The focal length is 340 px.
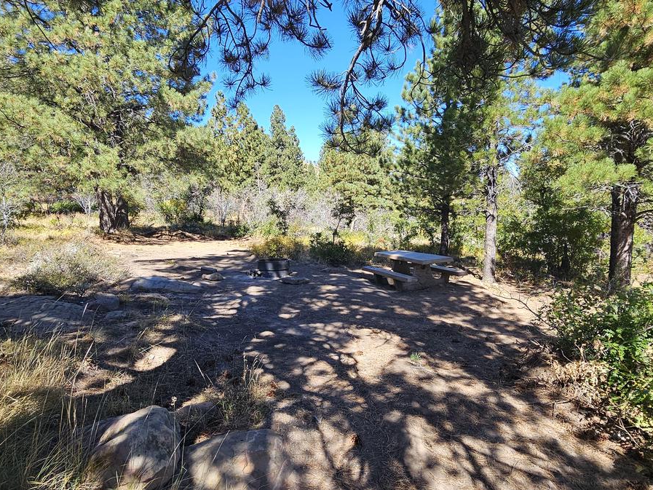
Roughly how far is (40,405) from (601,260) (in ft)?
35.7

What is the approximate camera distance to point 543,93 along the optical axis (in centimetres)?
627

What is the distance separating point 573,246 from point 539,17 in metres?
7.33

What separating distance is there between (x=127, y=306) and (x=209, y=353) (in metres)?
1.92

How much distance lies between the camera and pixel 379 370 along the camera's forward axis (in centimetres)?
325

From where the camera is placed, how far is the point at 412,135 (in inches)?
365

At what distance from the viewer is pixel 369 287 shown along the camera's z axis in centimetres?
690

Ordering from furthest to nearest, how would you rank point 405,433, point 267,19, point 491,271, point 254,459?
point 491,271 > point 267,19 > point 405,433 > point 254,459

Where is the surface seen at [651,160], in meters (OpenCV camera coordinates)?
(4.43, -1.15, 4.85)

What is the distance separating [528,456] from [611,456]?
485mm

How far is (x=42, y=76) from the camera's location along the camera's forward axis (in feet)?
33.4

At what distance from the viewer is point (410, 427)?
2.40 m

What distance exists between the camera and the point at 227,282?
682 centimetres

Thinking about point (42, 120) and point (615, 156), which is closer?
point (615, 156)

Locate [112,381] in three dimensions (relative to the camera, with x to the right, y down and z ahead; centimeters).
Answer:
(-170, 108, 268)

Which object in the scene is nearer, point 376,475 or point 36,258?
point 376,475

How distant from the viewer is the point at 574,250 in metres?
8.12

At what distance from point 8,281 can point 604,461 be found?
669 centimetres

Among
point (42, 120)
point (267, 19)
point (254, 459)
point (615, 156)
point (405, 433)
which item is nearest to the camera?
point (254, 459)

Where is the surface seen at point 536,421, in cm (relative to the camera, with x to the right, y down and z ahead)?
(147, 125, 247)

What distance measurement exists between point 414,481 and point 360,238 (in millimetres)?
12738

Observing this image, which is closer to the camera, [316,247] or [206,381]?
[206,381]

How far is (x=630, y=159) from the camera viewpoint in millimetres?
5342
